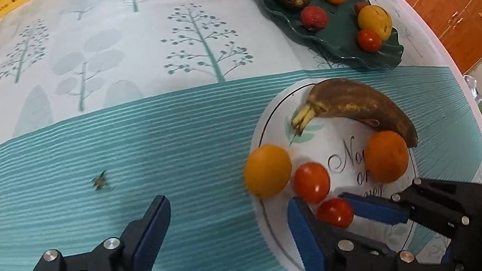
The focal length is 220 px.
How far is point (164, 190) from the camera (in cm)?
15.2
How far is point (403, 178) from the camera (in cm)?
18.1
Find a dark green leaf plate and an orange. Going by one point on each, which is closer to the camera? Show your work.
Dark green leaf plate: pixel (337, 38), depth: about 23.4 cm
Orange: pixel (268, 165), depth: about 14.0 cm
Depths: 14.0 < 23.4
Answer: orange
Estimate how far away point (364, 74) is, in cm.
22.7
